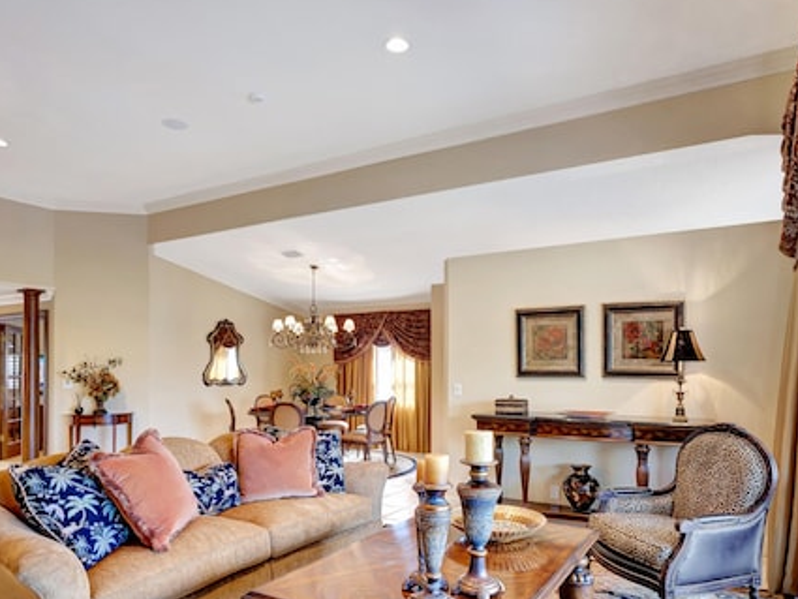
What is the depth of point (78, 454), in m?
2.658
